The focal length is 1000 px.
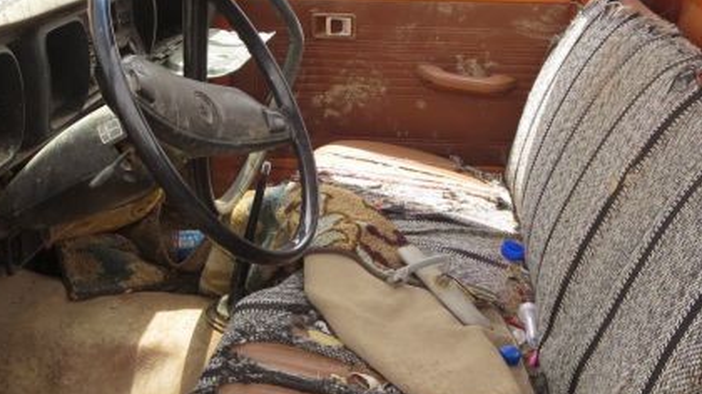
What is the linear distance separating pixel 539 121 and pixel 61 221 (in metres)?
1.16

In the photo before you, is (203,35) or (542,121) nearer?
(203,35)

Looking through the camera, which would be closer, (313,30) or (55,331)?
(55,331)

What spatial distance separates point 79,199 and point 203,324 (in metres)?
0.62

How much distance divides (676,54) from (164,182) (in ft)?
3.08

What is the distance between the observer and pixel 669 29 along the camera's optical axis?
1954 millimetres

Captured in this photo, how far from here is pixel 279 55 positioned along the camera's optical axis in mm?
2990

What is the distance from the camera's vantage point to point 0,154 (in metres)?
1.90

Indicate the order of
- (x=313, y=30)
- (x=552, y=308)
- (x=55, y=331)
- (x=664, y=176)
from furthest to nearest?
(x=313, y=30) → (x=55, y=331) → (x=552, y=308) → (x=664, y=176)

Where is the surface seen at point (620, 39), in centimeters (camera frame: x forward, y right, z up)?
(205, 56, 33)

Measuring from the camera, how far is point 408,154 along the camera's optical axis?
2909 millimetres

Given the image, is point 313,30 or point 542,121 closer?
point 542,121

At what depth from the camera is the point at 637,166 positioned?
163 cm

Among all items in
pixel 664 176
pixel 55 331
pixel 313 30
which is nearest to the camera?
pixel 664 176

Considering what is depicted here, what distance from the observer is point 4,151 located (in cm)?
190

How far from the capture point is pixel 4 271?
2324 millimetres

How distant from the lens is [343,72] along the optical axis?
300 centimetres

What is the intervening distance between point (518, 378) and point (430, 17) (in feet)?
4.66

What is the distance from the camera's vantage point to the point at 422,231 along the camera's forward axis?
7.83ft

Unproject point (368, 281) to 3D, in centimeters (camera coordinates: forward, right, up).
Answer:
(203, 4, -17)

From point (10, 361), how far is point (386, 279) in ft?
2.86

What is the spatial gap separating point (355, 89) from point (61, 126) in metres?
1.13

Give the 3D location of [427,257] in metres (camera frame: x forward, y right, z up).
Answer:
(2.12, 0.16, -0.13)
